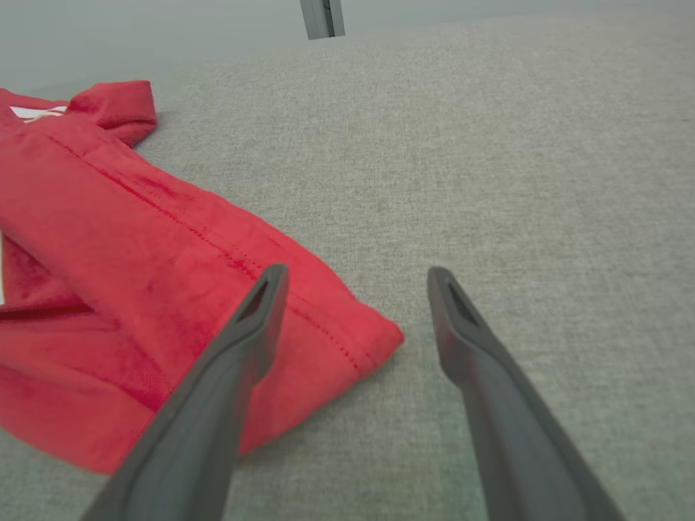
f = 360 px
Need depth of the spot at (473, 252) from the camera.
About 13.1 cm
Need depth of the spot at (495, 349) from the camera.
About 7.6 cm
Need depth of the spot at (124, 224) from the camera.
About 14.9 cm
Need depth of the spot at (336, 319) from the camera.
About 11.7 cm
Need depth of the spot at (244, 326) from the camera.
About 8.2 cm
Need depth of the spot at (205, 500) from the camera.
About 5.8 cm
